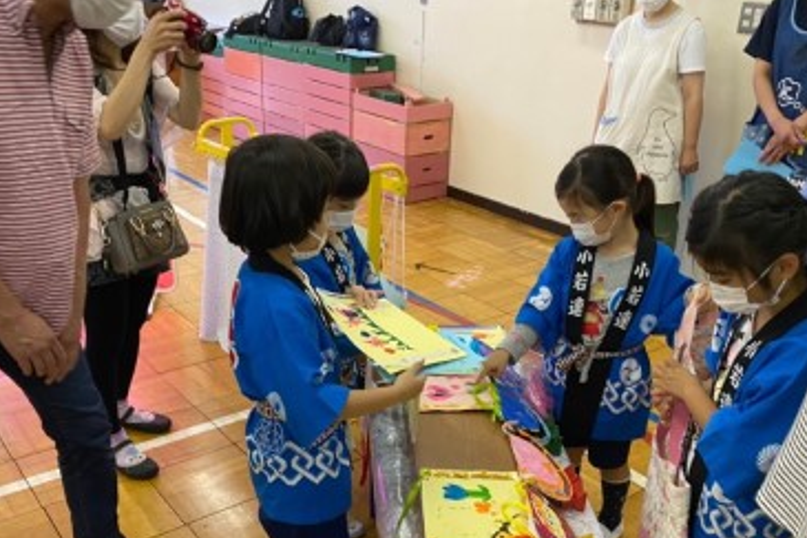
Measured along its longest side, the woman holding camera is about 1.25 metres.
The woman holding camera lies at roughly 3.12 metres from the camera.
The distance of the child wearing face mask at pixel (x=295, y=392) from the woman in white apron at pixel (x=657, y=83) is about 2.85 metres.
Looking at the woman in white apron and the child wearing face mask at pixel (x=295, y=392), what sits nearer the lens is the child wearing face mask.
